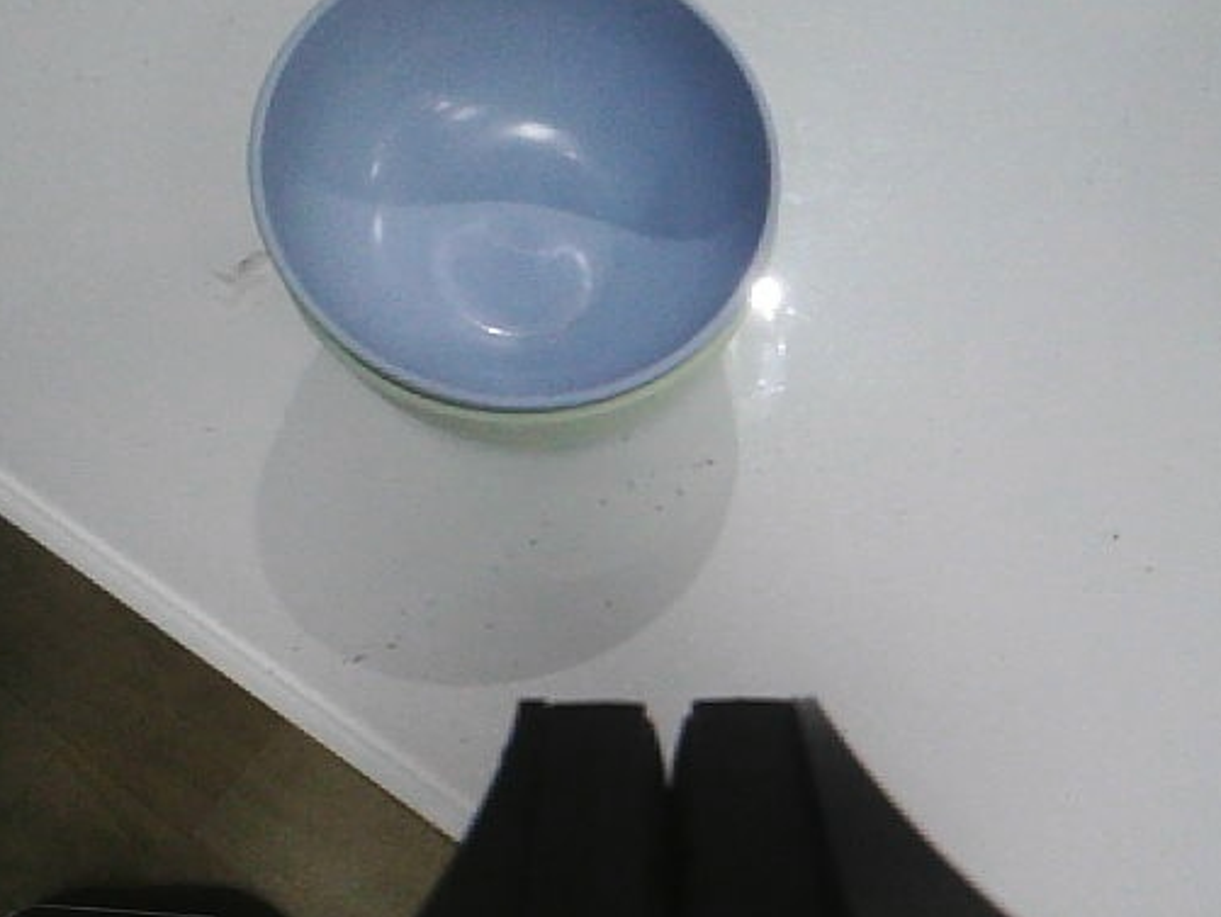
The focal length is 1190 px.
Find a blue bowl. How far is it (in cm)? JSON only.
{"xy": [511, 149], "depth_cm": 36.9}
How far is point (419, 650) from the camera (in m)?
0.333
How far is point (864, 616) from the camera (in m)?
0.340
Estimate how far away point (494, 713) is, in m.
0.326
